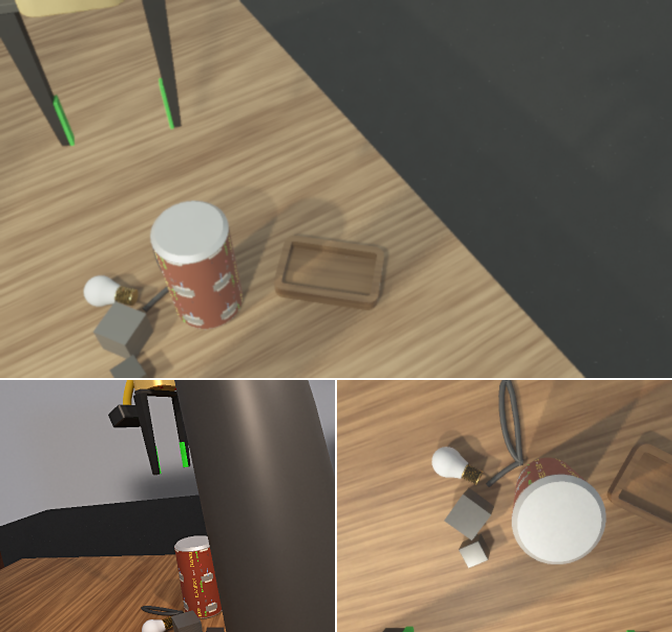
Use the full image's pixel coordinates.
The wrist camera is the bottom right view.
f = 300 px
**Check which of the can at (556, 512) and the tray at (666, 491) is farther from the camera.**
tray

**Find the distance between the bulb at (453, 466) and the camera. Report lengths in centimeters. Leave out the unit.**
29.8

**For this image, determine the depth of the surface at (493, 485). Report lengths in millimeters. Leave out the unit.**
327

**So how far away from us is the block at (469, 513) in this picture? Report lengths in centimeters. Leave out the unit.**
30.0

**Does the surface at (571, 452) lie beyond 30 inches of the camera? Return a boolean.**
False

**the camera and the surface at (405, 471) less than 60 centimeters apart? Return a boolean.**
True

